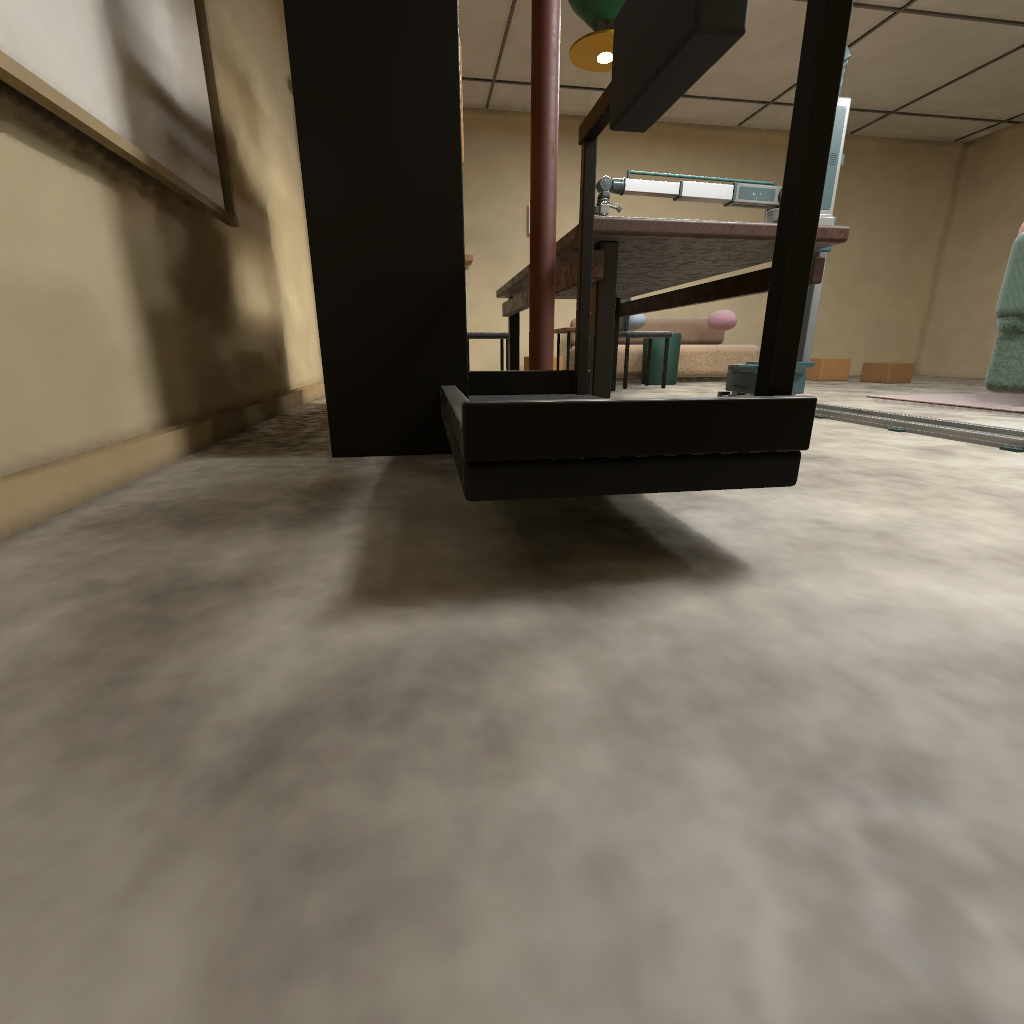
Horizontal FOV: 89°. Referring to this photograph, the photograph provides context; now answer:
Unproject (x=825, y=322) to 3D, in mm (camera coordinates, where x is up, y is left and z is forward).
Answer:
(2422, -4006, 6587)

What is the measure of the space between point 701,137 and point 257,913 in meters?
7.323

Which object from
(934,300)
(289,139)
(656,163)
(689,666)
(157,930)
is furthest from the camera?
(934,300)

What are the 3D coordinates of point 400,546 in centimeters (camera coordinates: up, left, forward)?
(-6.0, 19.4, 89.7)

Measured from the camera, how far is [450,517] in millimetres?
1053

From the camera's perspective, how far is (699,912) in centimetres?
31.2

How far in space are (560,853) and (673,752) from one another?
0.139 metres

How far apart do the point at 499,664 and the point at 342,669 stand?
0.551 ft

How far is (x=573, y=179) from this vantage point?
5632 millimetres

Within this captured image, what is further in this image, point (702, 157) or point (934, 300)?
point (934, 300)

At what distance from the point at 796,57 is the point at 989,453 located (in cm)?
463.9

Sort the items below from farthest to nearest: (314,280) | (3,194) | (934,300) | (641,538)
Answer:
(934,300) > (314,280) > (3,194) > (641,538)

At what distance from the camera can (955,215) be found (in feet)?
20.866

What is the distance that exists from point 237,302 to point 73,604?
211.7cm

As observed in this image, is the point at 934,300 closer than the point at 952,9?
No

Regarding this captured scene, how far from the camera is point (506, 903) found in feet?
1.042

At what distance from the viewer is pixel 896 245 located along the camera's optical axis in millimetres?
6441

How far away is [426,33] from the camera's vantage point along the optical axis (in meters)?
1.356

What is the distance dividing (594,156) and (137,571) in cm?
161.3

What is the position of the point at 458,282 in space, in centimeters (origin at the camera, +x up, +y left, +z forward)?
(68.8, 16.0, 154.6)

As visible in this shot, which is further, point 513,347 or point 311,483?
point 513,347

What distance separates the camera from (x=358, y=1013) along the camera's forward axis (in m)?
0.265

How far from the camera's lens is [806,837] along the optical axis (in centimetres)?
36.0
